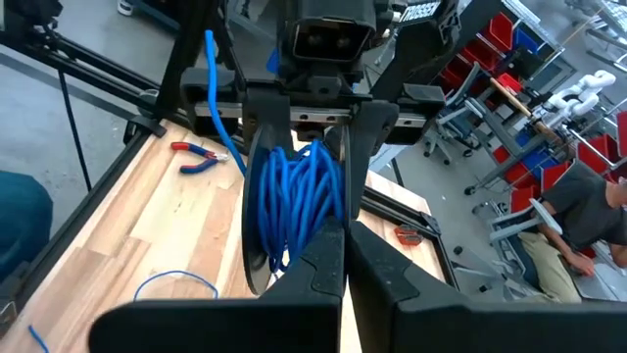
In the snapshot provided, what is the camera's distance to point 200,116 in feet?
0.685

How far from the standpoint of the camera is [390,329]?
0.062 meters

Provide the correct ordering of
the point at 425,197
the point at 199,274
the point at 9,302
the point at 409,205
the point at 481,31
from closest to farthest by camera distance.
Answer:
the point at 9,302, the point at 199,274, the point at 409,205, the point at 425,197, the point at 481,31

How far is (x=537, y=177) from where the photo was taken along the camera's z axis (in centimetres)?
296.0

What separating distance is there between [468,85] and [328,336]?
13.134ft

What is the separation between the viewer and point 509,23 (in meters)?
4.121

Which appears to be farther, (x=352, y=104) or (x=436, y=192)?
(x=436, y=192)

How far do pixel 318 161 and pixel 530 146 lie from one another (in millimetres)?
3675

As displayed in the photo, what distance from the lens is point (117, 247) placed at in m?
0.409

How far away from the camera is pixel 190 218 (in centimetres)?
49.8

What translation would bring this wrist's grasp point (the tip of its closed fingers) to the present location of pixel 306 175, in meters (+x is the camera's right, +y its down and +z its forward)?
(-0.014, -0.020, 0.007)

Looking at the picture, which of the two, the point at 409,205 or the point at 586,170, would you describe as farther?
the point at 586,170

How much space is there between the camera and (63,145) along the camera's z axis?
1.299 m

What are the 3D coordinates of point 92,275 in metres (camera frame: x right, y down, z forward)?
(-0.264, 0.115, 0.373)

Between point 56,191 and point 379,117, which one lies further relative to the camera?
point 56,191

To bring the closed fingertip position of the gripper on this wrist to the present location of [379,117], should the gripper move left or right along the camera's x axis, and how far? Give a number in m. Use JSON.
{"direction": "right", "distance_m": 0.031}

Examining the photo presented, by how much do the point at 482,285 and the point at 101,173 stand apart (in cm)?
242.4

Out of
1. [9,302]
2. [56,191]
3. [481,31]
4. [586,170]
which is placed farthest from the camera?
[481,31]

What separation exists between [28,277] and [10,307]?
0.069 m

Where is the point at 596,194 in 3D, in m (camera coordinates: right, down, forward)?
(1.678, 0.097, 1.874)

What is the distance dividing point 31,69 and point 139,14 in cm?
104.7

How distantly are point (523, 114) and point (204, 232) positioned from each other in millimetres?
3835

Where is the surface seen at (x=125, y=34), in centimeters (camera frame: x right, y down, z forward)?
(-122.3, -92.7, 203.1)

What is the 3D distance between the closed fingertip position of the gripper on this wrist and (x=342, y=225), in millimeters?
9

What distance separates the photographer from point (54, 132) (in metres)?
1.315

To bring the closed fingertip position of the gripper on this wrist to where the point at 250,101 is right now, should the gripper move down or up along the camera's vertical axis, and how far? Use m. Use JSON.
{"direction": "up", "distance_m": 0.065}

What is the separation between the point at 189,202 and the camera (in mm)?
517
